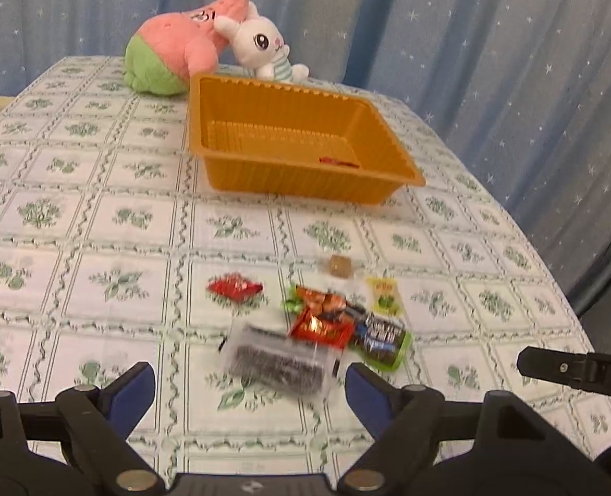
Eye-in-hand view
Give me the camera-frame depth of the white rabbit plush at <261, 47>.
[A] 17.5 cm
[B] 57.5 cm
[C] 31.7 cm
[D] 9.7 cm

B

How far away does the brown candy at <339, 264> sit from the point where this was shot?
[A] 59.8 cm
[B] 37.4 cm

B

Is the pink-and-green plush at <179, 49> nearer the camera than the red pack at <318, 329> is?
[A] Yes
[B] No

B

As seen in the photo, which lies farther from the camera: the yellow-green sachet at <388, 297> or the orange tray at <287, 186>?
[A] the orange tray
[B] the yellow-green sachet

A

